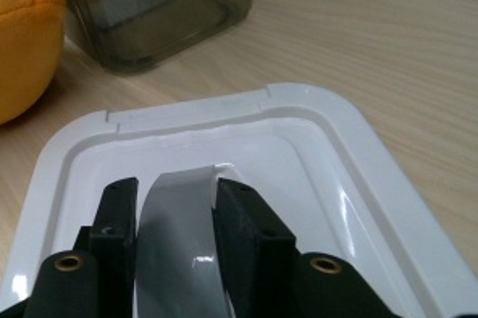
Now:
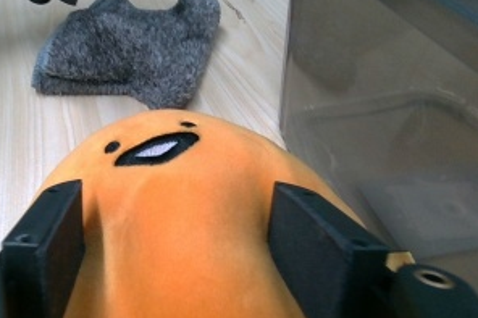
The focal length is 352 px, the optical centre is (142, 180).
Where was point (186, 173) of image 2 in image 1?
out of view
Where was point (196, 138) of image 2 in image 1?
out of view
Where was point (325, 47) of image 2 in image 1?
out of view
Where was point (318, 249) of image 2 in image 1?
on the gripper
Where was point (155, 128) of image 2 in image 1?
out of view
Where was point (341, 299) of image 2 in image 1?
on the gripper
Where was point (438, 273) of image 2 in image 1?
on the gripper
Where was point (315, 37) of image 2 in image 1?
out of view
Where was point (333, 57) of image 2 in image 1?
out of view
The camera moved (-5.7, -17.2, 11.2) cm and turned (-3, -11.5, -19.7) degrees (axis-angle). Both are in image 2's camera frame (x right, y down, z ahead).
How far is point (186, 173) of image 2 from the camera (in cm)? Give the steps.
Match in image 1: out of view, so can't triangulate
Depth ~ 11.1 cm
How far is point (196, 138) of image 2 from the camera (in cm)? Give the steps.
Match in image 1: out of view, so can't triangulate
Depth ~ 13.1 cm
